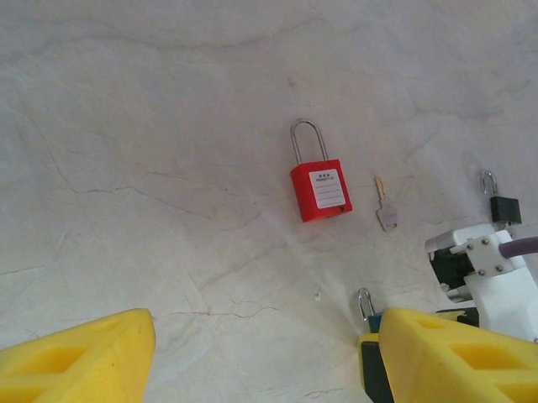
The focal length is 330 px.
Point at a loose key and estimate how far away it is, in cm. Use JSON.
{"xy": [386, 207], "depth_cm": 30.8}
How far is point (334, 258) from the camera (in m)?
0.276
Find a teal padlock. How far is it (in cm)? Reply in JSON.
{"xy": [363, 303], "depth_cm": 27.6}
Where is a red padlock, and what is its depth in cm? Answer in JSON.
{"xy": [319, 190], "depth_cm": 26.2}
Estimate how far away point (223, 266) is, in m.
0.240
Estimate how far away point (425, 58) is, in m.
0.383
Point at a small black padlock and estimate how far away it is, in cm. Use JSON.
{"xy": [504, 207], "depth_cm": 35.8}
